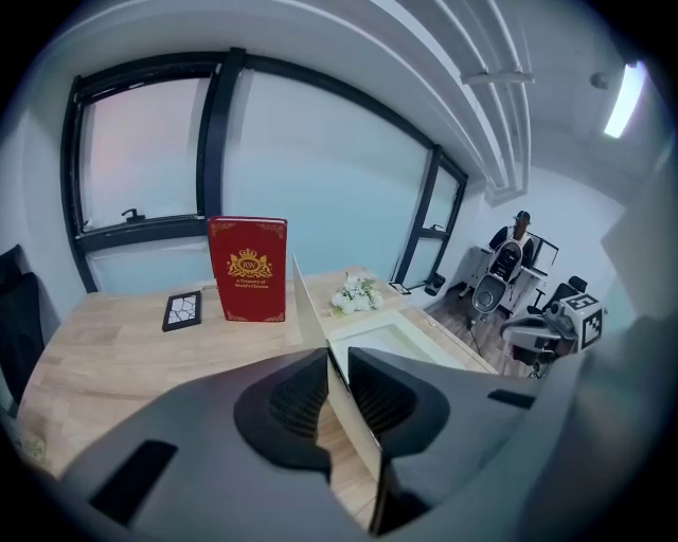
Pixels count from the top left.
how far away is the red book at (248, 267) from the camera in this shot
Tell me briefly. Estimated at 0.336 m.
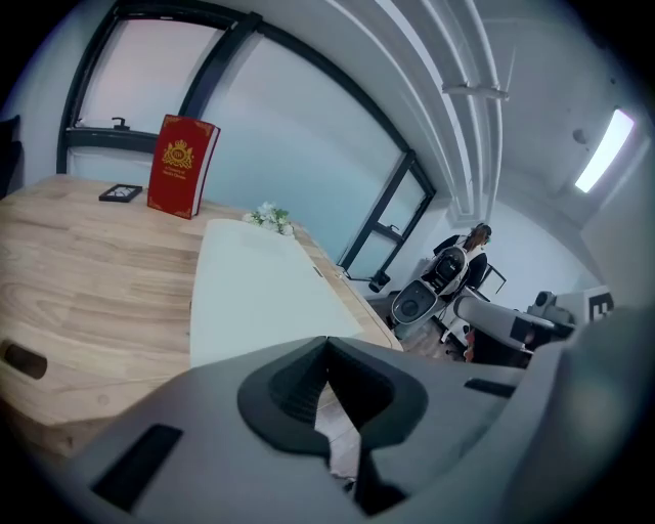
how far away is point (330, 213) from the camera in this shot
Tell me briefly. Estimated at 1.343 m.
